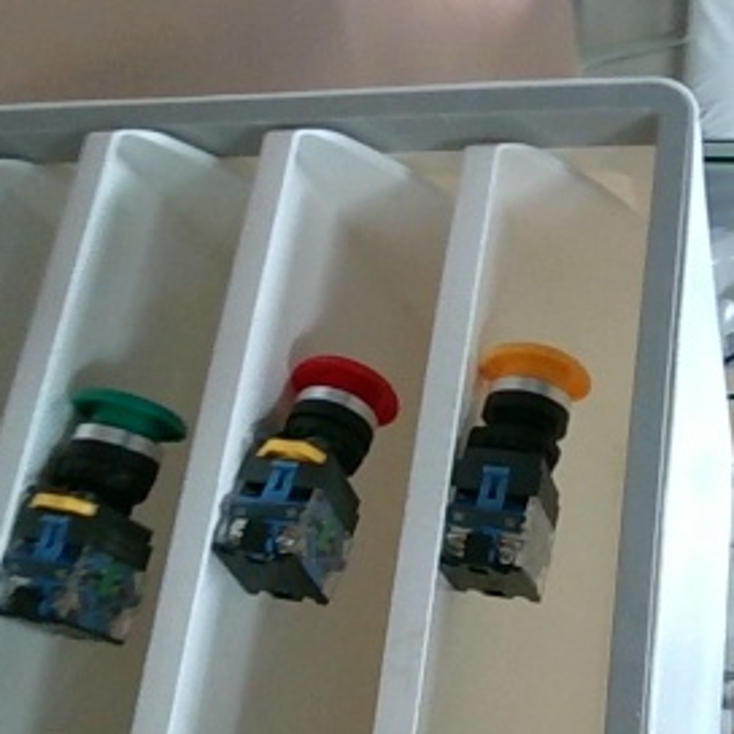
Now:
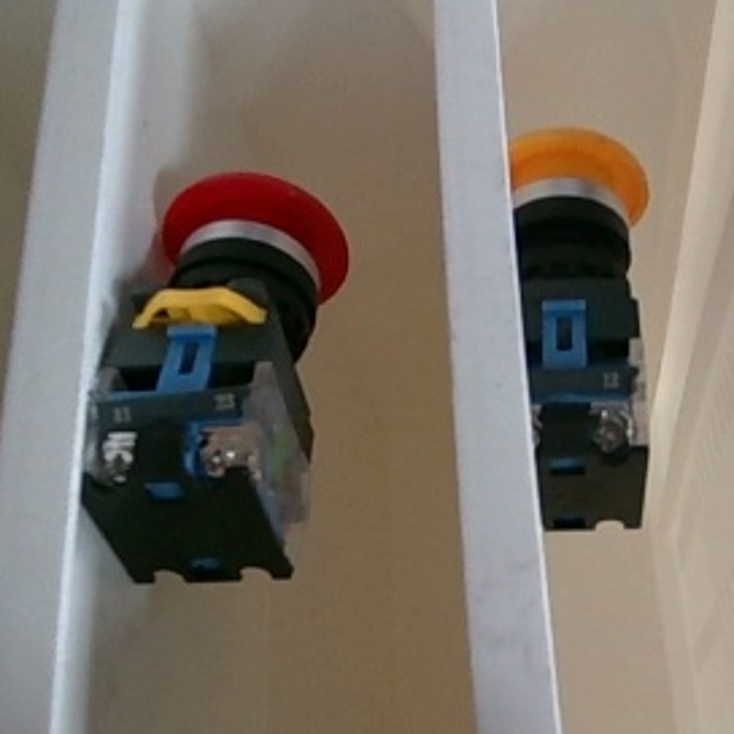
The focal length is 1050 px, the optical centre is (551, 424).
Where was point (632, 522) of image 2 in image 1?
[533, 597]
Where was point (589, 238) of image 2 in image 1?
[530, 421]
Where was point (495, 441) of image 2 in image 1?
[418, 562]
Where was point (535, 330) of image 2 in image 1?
[476, 483]
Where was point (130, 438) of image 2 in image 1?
[244, 523]
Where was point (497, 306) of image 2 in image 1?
[437, 482]
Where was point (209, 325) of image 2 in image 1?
[294, 461]
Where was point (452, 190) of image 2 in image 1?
[428, 405]
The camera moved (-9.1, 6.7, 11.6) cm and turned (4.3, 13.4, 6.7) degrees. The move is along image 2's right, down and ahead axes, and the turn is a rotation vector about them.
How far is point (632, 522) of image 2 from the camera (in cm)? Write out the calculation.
Same point in image 1: (533, 597)
Lens distortion: small
Without the rotation = (533, 597) rotated by (-4.3, -13.4, -6.7) degrees = (306, 702)
Shift in x = 306 - 632 = -326 px
Pixels from centre = 306 - 551 = -245 px
Depth = (focal length × move right - pixels from centre × move ahead) / shift = (1050 × (-9.1) - (-245) × 11.6) / (-326) = (-9555 - (-2842)) / (-326) = -6713 / (-326) = 20.6 cm
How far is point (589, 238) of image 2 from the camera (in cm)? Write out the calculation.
Same point in image 1: (530, 421)
Lens distortion: small
Without the rotation = (530, 421) rotated by (-4.3, -13.4, -6.7) degrees = (283, 519)
Shift in x = 283 - 589 = -306 px
Pixels from centre = 283 - 551 = -268 px
Depth = (focal length × move right - pixels from centre × move ahead) / shift = (1050 × (-9.1) - (-268) × 11.6) / (-306) = (-9555 - (-3108.8)) / (-306) = -6446.2 / (-306) = 21.1 cm
